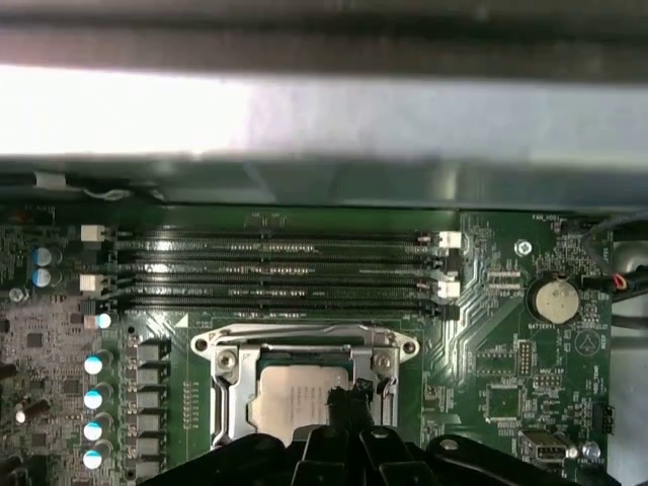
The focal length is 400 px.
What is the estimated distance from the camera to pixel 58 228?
0.180 meters

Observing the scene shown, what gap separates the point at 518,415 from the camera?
7.38 inches

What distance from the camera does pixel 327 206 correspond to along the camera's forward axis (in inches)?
6.83

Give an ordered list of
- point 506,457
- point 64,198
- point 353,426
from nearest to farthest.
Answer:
point 506,457 < point 353,426 < point 64,198

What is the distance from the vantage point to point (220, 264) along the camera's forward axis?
0.593 ft

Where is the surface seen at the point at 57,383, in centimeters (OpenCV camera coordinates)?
(-12.1, 6.1, 18.1)

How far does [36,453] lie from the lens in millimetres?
181

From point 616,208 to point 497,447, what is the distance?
120 millimetres

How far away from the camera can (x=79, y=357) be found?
18.1 centimetres

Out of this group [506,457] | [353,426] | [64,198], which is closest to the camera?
[506,457]

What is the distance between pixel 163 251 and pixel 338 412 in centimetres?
10.4

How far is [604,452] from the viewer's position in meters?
0.188

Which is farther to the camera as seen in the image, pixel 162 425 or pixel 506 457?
pixel 162 425

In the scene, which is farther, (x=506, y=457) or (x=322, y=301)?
(x=322, y=301)

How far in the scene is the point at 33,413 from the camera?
6.80 inches

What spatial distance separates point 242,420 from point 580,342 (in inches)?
6.34

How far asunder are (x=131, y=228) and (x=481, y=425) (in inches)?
7.29

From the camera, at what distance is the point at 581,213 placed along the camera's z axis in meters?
0.178

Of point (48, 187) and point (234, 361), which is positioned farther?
point (234, 361)

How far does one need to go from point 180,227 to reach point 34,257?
0.063 meters

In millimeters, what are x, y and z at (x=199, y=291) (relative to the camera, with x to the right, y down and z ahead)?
(-55, 19, 181)

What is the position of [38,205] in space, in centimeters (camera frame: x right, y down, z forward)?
(-12.8, -2.0, 17.9)

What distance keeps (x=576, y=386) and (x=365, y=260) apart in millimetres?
118
